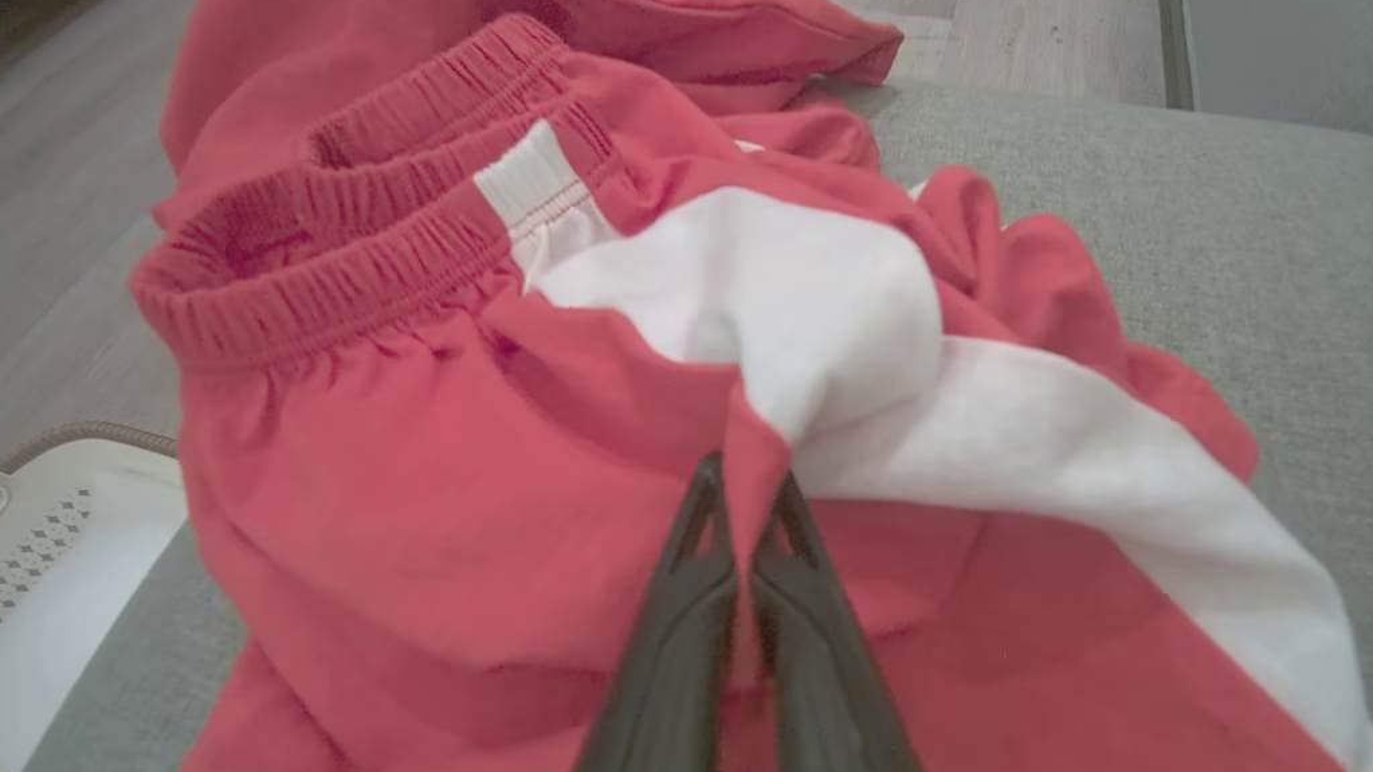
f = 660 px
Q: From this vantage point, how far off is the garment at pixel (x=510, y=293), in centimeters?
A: 15.7 centimeters.
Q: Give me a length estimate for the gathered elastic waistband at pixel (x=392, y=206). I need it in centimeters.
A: 11.5 centimeters.
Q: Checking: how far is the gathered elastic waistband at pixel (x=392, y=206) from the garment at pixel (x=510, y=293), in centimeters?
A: 4.8 centimeters.
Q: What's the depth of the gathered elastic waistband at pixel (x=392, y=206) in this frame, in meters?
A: 0.172 meters.
